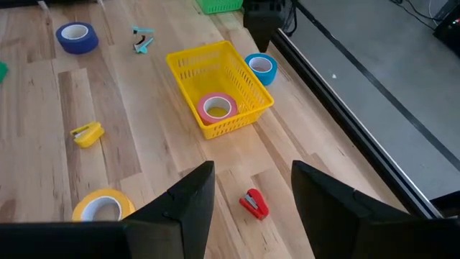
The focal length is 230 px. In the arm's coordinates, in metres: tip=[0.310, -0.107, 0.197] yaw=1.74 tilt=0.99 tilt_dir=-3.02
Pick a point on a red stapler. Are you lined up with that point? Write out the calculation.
Red stapler: pixel (253, 202)
Where the gripper would land if lowered vertically: (229, 247)
Gap right in the image ~ 0.029 m
Gap up in the image ~ 0.051 m
Image right, in the arm's axes = (cos(yaw), sin(yaw)) = (cos(1.74), sin(1.74)) = (-0.168, 0.986)
Image up, in the arm's axes = (-sin(yaw), cos(yaw)) = (-0.986, -0.168)
Move = gap right * image right + gap up * image up = 0.029 * (-0.168, 0.986) + 0.051 * (-0.986, -0.168) = (-0.055, 0.020) m
Target = tip + move = (0.310, -0.107) + (-0.055, 0.020) = (0.255, -0.087) m
Distance to move = sqrt((-0.055)**2 + 0.020**2) = 0.059 m
Lined up (within 0.02 m)? 0.059 >= 0.02, so no
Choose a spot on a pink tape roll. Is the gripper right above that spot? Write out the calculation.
Pink tape roll: pixel (216, 100)
Where the gripper would land if lowered vertically: (229, 247)
Gap right in the image ~ -0.025 m
Gap up in the image ~ 0.207 m
Image right, in the arm's axes = (cos(yaw), sin(yaw)) = (cos(1.74), sin(1.74)) = (-0.168, 0.986)
Image up, in the arm's axes = (-sin(yaw), cos(yaw)) = (-0.986, -0.168)
Move = gap right * image right + gap up * image up = -0.025 * (-0.168, 0.986) + 0.207 * (-0.986, -0.168) = (-0.200, -0.059) m
Target = tip + move = (0.310, -0.107) + (-0.200, -0.059) = (0.110, -0.166) m
Distance to move = sqrt((-0.200)**2 + (-0.059)**2) = 0.209 m
Lined up (within 0.02 m)? 0.209 >= 0.02, so no
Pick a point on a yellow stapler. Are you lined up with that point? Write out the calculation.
Yellow stapler: pixel (87, 134)
Where the gripper would land if lowered vertically: (229, 247)
Gap right in the image ~ -0.200 m
Gap up in the image ~ 0.132 m
Image right, in the arm's axes = (cos(yaw), sin(yaw)) = (cos(1.74), sin(1.74)) = (-0.168, 0.986)
Image up, in the arm's axes = (-sin(yaw), cos(yaw)) = (-0.986, -0.168)
Move = gap right * image right + gap up * image up = -0.200 * (-0.168, 0.986) + 0.132 * (-0.986, -0.168) = (-0.097, -0.219) m
Target = tip + move = (0.310, -0.107) + (-0.097, -0.219) = (0.213, -0.326) m
Distance to move = sqrt((-0.097)**2 + (-0.219)**2) = 0.240 m
Lined up (within 0.02 m)? 0.240 >= 0.02, so no
